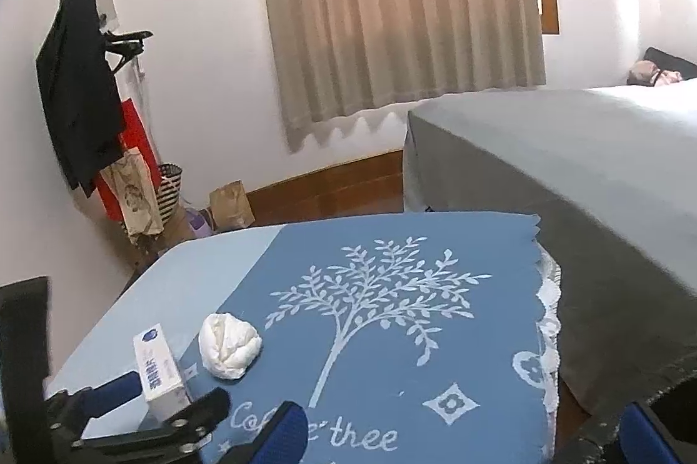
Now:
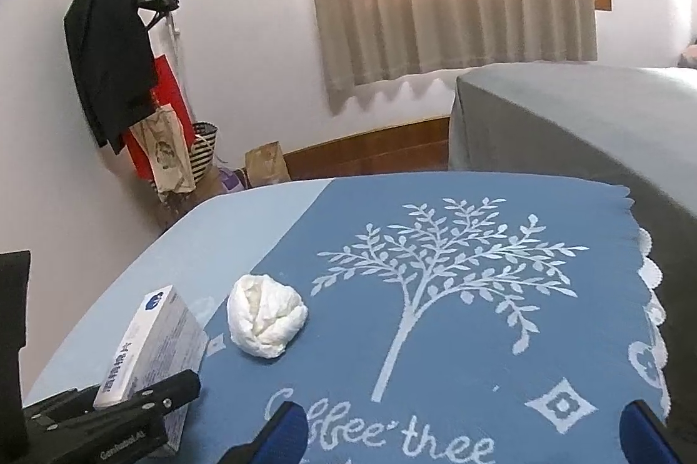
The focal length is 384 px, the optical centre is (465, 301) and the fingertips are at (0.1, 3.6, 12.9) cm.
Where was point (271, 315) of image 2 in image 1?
[233, 345]
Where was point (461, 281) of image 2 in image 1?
[382, 311]
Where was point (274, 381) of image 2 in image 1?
[237, 397]
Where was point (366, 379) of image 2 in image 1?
[305, 391]
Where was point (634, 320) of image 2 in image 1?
[524, 334]
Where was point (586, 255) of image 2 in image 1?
[488, 281]
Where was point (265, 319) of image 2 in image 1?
[229, 348]
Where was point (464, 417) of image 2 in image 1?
[376, 416]
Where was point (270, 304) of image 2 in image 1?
[232, 336]
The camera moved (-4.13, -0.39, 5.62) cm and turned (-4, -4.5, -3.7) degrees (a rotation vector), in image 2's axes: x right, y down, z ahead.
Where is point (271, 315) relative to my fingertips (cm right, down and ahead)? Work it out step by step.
In image 1: (233, 345)
Lens distortion: too large to triangulate
Depth by eye ~ 21.3 cm
Right of the camera ~ -11.8 cm
Down from the camera ~ 0.9 cm
From the fingertips = (right, down, depth) - fingertips = (-11.8, 0.9, 21.3) - (0.1, 3.6, 12.9) = (-11.9, -2.7, 8.4) cm
Between the fingers? no
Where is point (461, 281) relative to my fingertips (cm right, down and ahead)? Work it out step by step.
In image 1: (382, 311)
Lens distortion: small
Without the rotation = (382, 311) rotated by (4, 4.5, 3.7) degrees = (413, 280)
Parallax in x = 413 - 461 = -48 px
Pixels from centre = 413 - 465 = -52 px
Depth = (focal length * move right - pixels from centre * move ahead) / parallax = (384 * (-4.13) - (-52) * 5.62) / (-48) = (-1585.92 - (-292.24)) / (-48) = -1293.68 / (-48) = 27.0 cm
Right of the camera = (x - centre x) * depth / focal length = (461 - 465) * 27.0 / 384 = -0.3 cm
Down from the camera = (y - centre y) * depth / focal length = (281 - 301) * 27.0 / 384 = -1.4 cm
From the fingertips = (right, down, depth) - fingertips = (-0.3, -1.4, 27.0) - (0.1, 3.6, 12.9) = (-0.4, -5.0, 14.1) cm
Between the fingers? no
